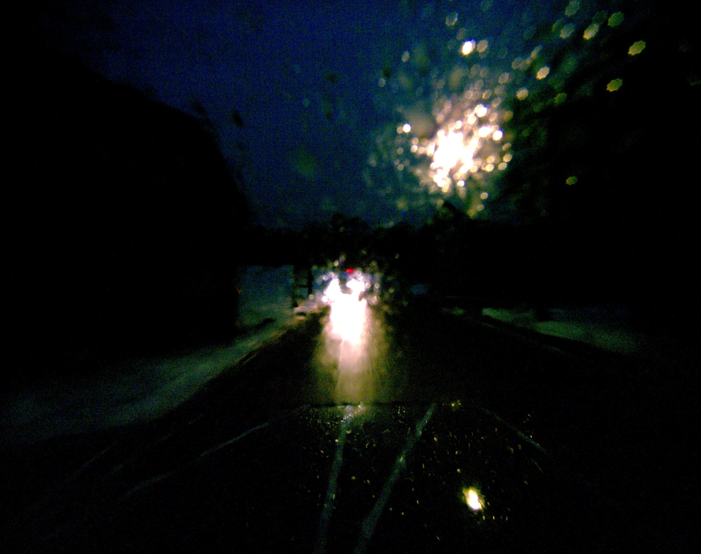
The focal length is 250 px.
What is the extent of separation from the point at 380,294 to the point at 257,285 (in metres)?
10.7

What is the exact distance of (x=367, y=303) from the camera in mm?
13942

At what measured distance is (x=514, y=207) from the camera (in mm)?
7473

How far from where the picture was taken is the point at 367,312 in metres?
10.7

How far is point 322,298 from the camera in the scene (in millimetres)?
17775

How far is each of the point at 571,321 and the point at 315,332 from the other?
924 cm

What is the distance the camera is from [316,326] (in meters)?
8.58

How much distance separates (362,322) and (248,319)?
4736mm

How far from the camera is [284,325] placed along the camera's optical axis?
8680 millimetres

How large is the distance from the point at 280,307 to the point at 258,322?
3477mm

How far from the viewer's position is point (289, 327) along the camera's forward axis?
8239 millimetres

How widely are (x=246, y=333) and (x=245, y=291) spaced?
10.4m

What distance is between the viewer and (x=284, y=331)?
7739 millimetres

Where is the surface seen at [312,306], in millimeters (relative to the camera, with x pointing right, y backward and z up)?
(-2223, -13836, -1495)

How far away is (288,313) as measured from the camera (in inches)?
434

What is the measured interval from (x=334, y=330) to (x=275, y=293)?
1204 cm

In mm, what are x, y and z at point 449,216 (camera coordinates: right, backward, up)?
(10296, -26038, 6690)

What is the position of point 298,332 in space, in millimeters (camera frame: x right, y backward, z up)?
(-1692, -7834, -1667)
